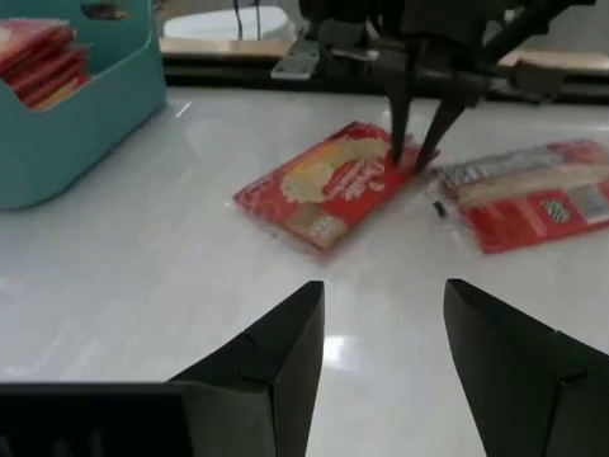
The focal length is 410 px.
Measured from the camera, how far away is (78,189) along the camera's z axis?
1.306 ft

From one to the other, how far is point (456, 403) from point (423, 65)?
0.22 m

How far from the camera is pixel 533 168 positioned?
1.090ft

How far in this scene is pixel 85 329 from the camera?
11.03 inches

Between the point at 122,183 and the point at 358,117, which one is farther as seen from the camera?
the point at 358,117

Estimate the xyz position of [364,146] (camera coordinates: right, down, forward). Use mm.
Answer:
(56, -76, 378)

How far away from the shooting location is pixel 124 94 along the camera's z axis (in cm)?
43.4

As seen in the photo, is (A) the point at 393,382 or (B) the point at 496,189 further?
(B) the point at 496,189

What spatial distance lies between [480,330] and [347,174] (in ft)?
0.92

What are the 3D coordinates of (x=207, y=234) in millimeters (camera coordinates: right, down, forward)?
(-76, 5, 336)

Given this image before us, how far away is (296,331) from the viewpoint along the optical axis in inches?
3.00

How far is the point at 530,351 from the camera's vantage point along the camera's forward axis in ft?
0.21

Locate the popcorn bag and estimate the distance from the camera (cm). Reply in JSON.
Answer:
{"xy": [331, 184], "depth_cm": 34.5}

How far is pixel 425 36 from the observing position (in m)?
0.26

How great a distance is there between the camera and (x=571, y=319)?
0.793 feet

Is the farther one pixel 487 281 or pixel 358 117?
pixel 358 117

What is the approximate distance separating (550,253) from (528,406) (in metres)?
0.26

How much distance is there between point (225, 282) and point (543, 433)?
25.6 cm
